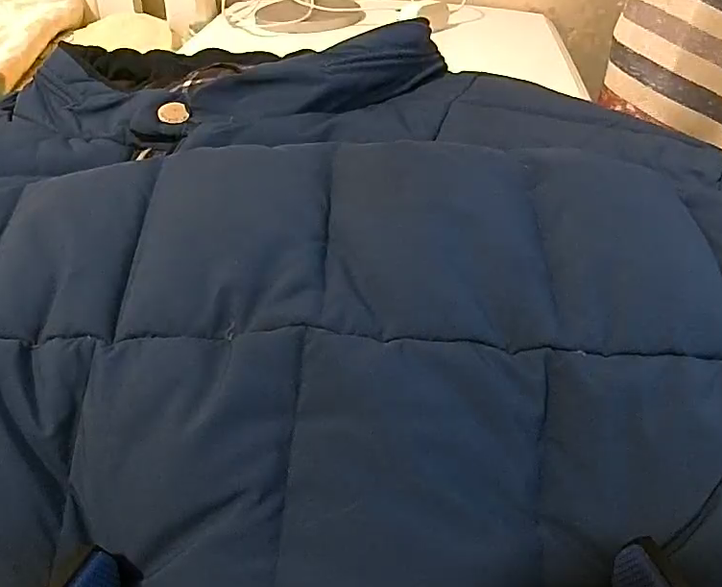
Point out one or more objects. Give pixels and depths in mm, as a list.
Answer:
- navy quilted puffer jacket [348,367]: 120 mm
- white nightstand [463,31]: 744 mm

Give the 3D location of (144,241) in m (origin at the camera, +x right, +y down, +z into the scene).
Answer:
(-0.056, -0.015, 0.148)

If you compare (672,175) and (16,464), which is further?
(672,175)

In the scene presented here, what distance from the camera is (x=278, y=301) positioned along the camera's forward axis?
5.19 inches

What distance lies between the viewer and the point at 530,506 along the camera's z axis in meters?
0.103

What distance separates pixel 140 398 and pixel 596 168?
139 mm

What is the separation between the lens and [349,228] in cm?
14.6

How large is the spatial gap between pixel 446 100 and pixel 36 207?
15.2 cm

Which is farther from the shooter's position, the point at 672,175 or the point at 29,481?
the point at 672,175

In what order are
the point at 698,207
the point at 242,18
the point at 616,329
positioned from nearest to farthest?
the point at 616,329
the point at 698,207
the point at 242,18

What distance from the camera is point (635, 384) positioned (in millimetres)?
116

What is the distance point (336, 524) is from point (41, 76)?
0.267 metres

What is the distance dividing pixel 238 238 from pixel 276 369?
4.1 centimetres

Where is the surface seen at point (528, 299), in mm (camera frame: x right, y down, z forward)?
(38, 1, 131)

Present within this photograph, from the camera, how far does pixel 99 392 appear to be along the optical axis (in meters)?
0.118

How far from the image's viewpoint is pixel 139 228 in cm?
15.2

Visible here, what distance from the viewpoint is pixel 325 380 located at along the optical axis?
118 mm

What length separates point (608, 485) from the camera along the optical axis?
0.104 m
